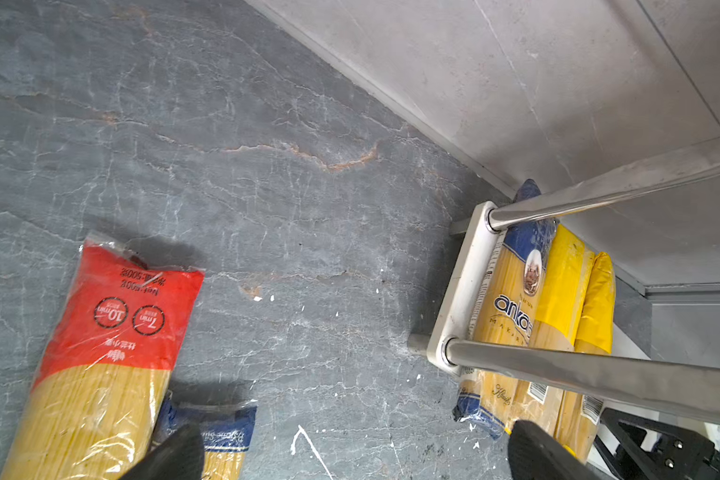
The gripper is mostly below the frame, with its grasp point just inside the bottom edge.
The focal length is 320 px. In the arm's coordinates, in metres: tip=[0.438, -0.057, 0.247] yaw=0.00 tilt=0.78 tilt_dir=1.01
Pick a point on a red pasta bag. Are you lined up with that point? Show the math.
Red pasta bag: pixel (108, 361)
Where the gripper would land if it went straight down: (237, 363)
Gap right in the image ≈ -0.092 m
Gap up in the image ≈ 0.009 m
Image right, in the arm's axes = (cos(yaw), sin(yaw)) = (cos(0.00), sin(0.00)) = (1.000, 0.000)
Image up, in the arm's axes = (-sin(yaw), cos(yaw)) = (0.000, 1.000)
Move = gap right · image right + gap up · image up = -0.092 · (1.000, 0.000) + 0.009 · (0.000, 1.000) = (-0.092, 0.009) m
New position = tip + move = (0.438, -0.057) + (-0.092, 0.009) = (0.346, -0.048) m
Distance to move = √((-0.092)² + 0.009²) = 0.092 m
Lined up (within 0.02 m)? 0.092 ≥ 0.02, so no
